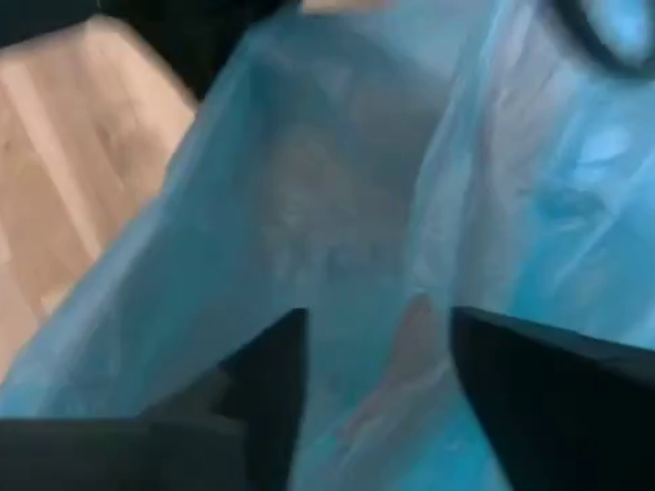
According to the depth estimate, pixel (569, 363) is 0.069 m from the camera.
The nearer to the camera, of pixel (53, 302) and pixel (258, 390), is pixel (258, 390).
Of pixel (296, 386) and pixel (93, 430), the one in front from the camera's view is pixel (93, 430).
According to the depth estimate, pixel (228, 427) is 0.059 m from the camera.
